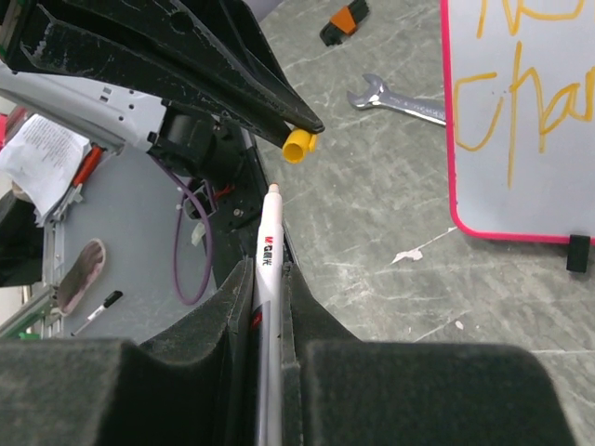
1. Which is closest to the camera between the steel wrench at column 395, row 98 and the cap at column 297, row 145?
cap
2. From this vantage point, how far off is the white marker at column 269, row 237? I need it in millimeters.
146
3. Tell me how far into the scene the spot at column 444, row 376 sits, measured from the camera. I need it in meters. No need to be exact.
0.03
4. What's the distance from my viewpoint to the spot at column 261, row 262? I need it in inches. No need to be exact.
5
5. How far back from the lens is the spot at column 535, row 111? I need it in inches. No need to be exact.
12
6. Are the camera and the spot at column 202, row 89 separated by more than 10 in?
nope
